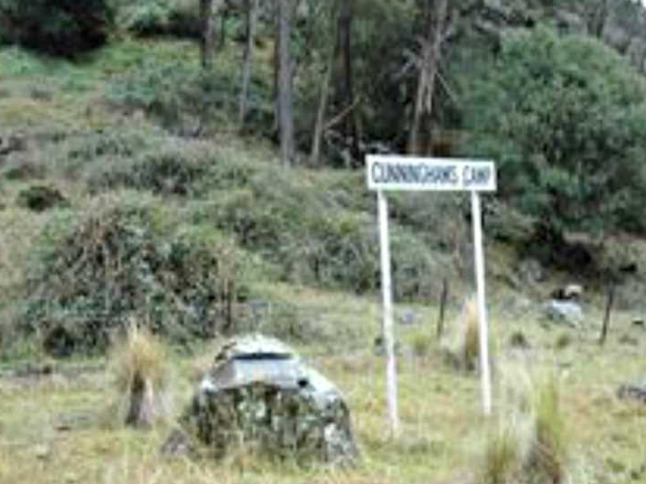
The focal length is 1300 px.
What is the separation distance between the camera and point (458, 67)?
30.1 m

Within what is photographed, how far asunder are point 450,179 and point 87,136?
548 inches

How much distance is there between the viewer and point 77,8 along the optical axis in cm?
3077

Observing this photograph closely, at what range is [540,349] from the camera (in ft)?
44.2

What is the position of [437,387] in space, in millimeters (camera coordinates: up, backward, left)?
(-1221, -10859, -960)

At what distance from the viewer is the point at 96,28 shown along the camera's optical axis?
31544mm

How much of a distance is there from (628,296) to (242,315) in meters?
13.2

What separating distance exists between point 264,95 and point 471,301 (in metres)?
18.1

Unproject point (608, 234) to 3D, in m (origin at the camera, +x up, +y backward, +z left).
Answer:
(0.16, -26.60, -5.86)

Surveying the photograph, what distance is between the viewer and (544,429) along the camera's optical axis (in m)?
6.57

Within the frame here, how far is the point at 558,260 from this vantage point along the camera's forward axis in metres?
26.2

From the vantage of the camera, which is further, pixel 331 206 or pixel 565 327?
pixel 331 206

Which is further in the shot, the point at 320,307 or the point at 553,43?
the point at 553,43

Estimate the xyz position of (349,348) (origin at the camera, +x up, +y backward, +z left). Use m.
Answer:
(-1.07, -13.09, -0.26)

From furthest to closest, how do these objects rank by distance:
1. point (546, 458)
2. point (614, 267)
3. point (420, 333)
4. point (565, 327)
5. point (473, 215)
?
point (614, 267)
point (565, 327)
point (420, 333)
point (473, 215)
point (546, 458)

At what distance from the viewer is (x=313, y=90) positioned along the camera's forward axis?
2987 cm

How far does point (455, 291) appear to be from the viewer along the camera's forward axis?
1940 cm

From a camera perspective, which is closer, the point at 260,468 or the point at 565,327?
the point at 260,468

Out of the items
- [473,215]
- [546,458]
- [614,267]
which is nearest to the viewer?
[546,458]

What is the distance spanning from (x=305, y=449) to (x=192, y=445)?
0.65m

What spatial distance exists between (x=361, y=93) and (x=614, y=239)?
6622 mm

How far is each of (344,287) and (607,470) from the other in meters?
9.93

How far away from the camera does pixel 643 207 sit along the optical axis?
1010 inches
